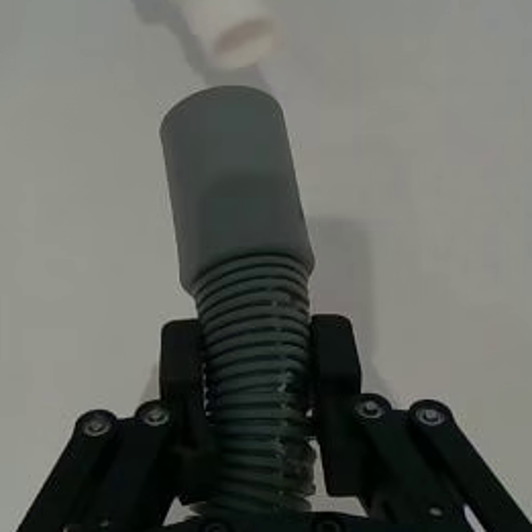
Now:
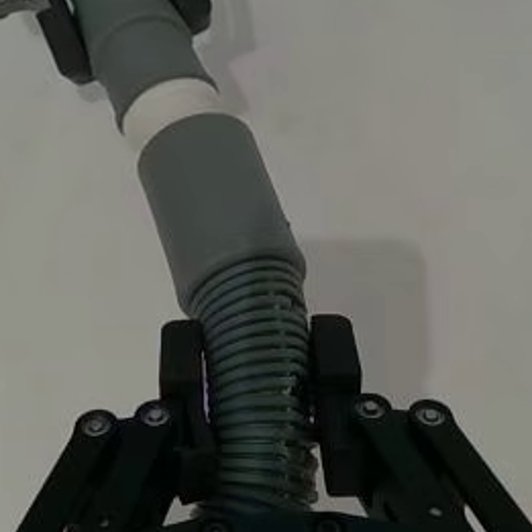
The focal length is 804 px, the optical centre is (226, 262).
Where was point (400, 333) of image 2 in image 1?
[364, 262]
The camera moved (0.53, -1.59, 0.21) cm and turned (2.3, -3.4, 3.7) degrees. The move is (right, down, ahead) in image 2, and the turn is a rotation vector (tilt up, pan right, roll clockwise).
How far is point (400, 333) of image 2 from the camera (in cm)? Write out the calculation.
In image 1: (364, 262)
Lens distortion: small
With the camera's turn undone = (364, 262) rotated by (-2.3, 3.4, -3.7) degrees = (415, 284)
Parallax in y = 284 - 333 = -49 px
Pixels from centre = 284 - 262 = 22 px
Depth = (focal length × move down - pixels from centre × move ahead) / parallax = (804 × (-1.59) - 22 × 0.21) / (-49) = (-1278.36 - 4.62) / (-49) = -1282.98 / (-49) = 26.2 cm
